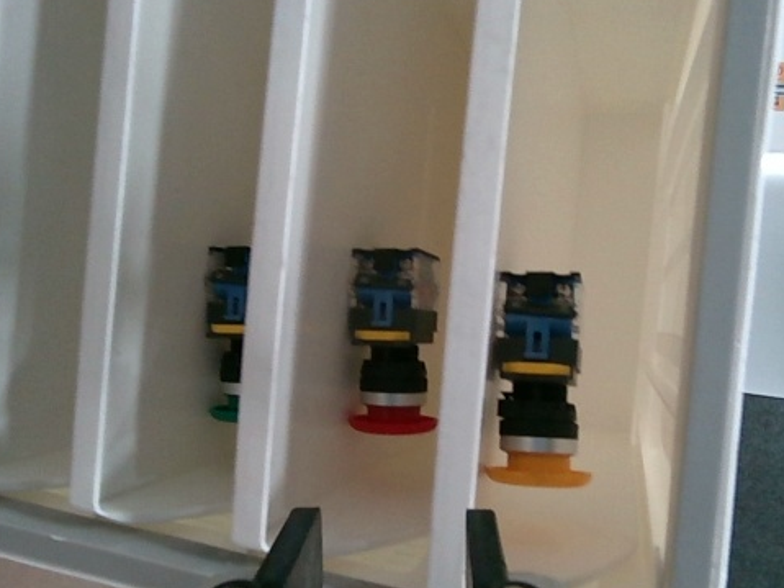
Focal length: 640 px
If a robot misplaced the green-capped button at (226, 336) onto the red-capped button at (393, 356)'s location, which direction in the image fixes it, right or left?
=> left
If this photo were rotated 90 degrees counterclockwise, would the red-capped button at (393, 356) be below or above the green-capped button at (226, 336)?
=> above
